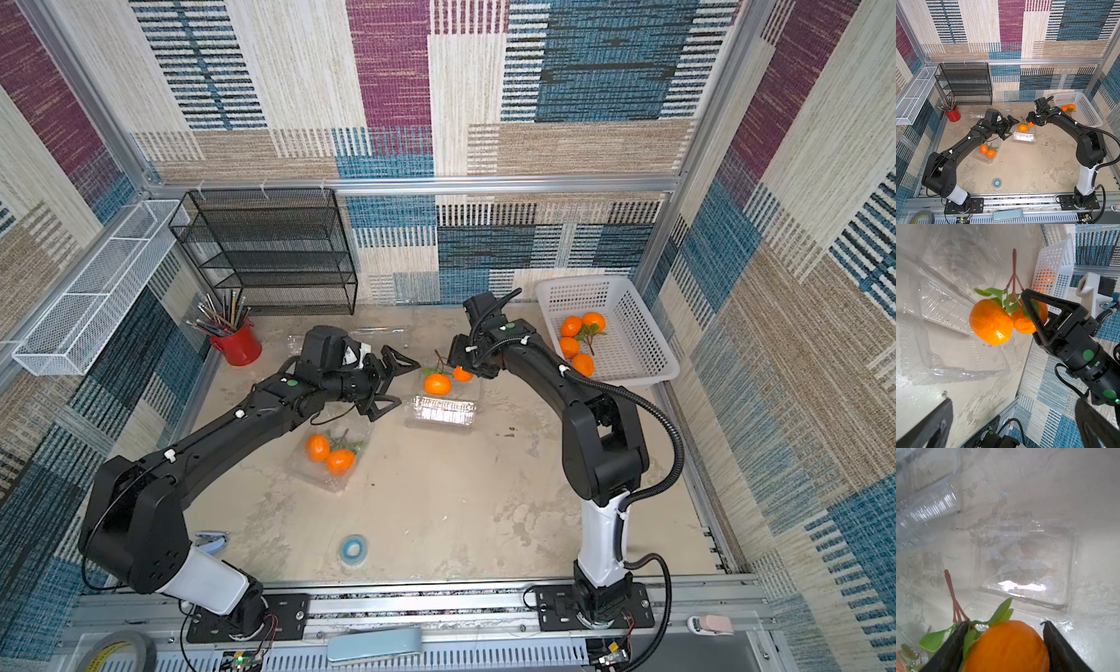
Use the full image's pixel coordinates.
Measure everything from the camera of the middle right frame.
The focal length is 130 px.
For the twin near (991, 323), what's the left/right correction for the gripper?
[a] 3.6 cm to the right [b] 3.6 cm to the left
[b]

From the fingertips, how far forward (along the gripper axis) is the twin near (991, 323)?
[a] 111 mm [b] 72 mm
[a]

